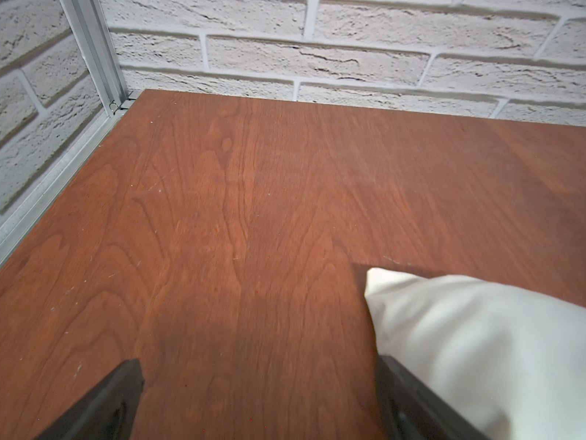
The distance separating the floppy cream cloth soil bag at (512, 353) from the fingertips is 114 mm.
